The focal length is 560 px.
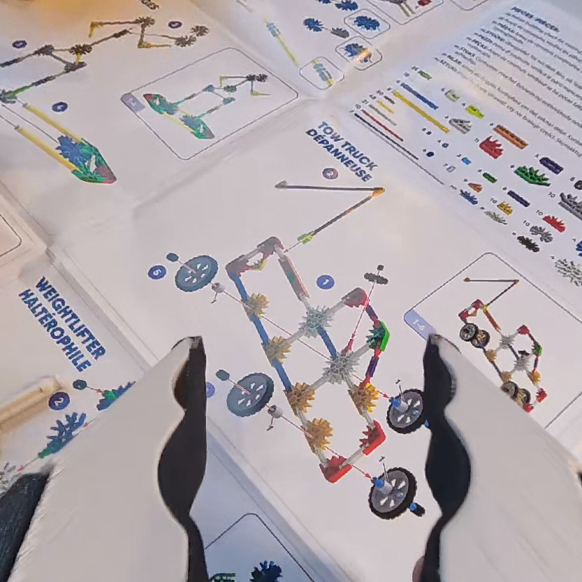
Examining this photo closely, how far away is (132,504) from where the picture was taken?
0.081 meters

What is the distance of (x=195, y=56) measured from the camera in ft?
1.025

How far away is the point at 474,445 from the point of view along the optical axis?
92 millimetres

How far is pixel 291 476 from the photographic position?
0.174 meters

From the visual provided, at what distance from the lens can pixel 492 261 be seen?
0.231 metres

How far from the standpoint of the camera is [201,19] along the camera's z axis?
0.331 meters

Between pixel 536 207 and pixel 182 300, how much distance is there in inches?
6.19

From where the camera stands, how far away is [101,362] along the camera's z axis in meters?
0.201

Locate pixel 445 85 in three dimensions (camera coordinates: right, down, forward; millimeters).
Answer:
(78, -97, 302)

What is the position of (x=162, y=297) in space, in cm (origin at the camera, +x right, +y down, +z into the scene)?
(-4.8, 0.6, 21.9)

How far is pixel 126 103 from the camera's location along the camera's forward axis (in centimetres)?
28.9

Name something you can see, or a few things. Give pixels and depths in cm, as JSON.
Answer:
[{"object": "instruction sheet", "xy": [485, 77], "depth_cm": 30.4}]

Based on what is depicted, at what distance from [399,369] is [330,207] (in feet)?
0.271
